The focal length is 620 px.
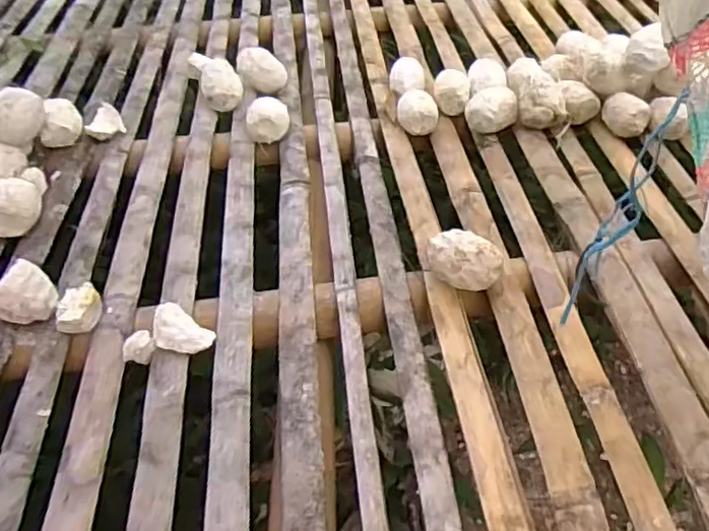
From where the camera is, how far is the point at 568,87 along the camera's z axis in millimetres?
928

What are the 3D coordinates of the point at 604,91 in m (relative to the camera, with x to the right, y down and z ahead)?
(0.394, -0.274, 0.916)

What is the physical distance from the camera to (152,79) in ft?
3.774

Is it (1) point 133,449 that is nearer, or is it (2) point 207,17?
(1) point 133,449

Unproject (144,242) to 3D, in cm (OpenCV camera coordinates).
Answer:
(-26.4, -3.3, 85.0)

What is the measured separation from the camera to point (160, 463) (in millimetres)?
629

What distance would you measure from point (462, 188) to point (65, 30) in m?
0.902

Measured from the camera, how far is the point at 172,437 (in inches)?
25.64

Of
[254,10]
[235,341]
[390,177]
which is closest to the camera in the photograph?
[235,341]

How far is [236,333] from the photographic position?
2.383 ft

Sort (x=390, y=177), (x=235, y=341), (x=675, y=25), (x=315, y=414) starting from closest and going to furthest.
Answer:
(x=675, y=25) → (x=315, y=414) → (x=235, y=341) → (x=390, y=177)

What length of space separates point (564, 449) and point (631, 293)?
223mm

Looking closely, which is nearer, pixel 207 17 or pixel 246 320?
pixel 246 320

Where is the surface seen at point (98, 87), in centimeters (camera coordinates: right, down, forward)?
(-43.9, -31.3, 114.5)

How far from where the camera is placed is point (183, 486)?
0.613 m

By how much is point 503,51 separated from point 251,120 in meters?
0.513

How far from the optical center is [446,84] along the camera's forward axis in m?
0.997

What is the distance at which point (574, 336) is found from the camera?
670 millimetres

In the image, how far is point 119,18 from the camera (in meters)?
1.331

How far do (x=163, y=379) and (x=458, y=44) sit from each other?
82.8cm

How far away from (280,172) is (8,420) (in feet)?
1.468

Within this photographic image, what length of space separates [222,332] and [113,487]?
0.595 ft

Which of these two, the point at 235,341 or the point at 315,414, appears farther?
the point at 235,341
